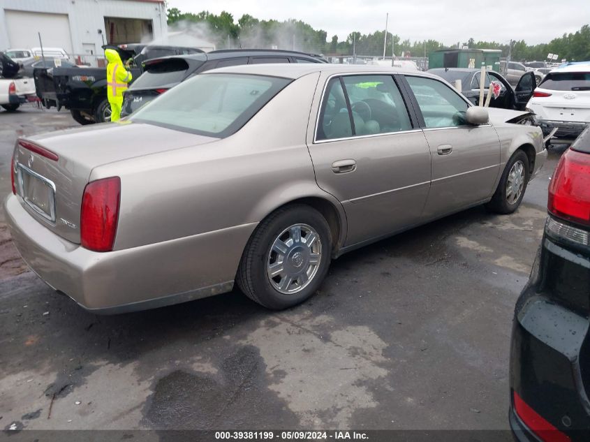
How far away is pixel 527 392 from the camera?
171 centimetres

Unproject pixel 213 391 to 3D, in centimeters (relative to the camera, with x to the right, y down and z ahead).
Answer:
(-43, 89, 259)

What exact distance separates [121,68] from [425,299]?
7.24 metres

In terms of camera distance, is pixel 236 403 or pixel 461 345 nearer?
pixel 236 403

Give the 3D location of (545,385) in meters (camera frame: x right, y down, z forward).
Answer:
(0.83, 0.54, 1.63)

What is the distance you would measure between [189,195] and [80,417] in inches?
47.9

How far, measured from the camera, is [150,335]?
10.2 ft

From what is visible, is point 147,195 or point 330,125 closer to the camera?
point 147,195

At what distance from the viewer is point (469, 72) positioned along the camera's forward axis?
10398mm

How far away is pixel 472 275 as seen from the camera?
3.97 metres

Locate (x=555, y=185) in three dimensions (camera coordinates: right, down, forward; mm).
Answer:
(918, -125, 1746)

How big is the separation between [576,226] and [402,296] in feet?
6.71

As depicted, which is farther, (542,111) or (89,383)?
(542,111)

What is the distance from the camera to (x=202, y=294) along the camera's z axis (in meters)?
2.94

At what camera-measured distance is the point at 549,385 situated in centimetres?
162

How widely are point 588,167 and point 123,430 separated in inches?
87.7

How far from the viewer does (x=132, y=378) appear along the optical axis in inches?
106

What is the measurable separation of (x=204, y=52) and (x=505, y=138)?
430 centimetres

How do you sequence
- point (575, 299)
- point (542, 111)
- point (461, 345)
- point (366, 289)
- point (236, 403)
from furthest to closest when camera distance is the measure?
point (542, 111)
point (366, 289)
point (461, 345)
point (236, 403)
point (575, 299)

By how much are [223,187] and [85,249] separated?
2.61 feet

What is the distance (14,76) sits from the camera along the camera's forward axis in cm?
1573

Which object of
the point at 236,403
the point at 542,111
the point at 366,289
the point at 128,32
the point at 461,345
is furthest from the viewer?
the point at 128,32

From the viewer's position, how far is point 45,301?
3.50 m
